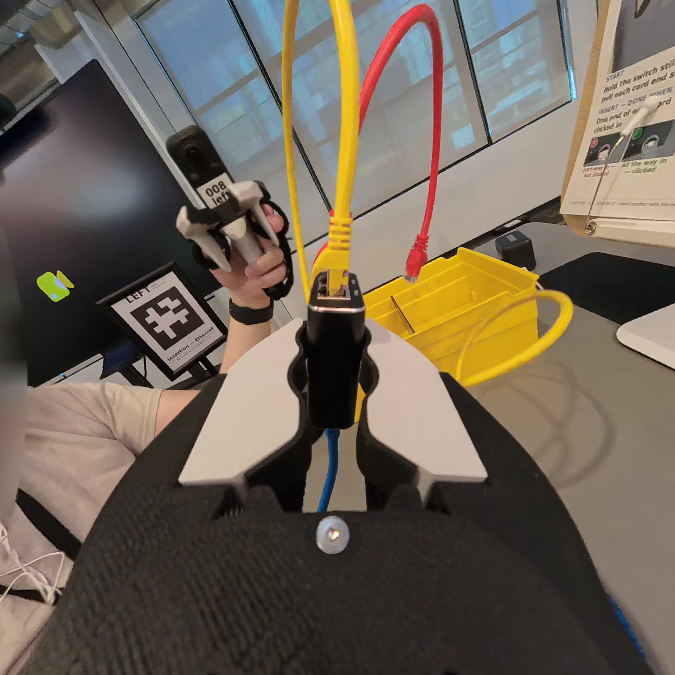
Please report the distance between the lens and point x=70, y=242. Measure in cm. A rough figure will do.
139
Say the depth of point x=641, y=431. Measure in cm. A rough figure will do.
24
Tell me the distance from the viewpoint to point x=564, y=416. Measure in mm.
277
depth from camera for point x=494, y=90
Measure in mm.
2419
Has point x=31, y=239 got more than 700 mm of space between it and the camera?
Yep.
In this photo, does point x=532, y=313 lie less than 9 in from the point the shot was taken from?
Nope.
